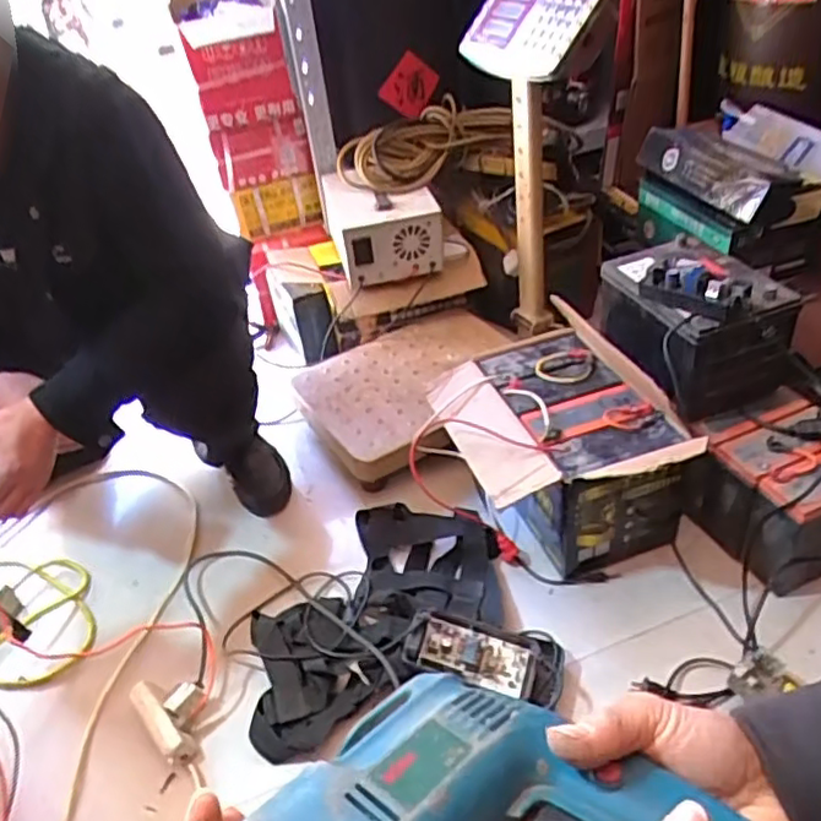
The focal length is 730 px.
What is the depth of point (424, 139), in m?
1.39
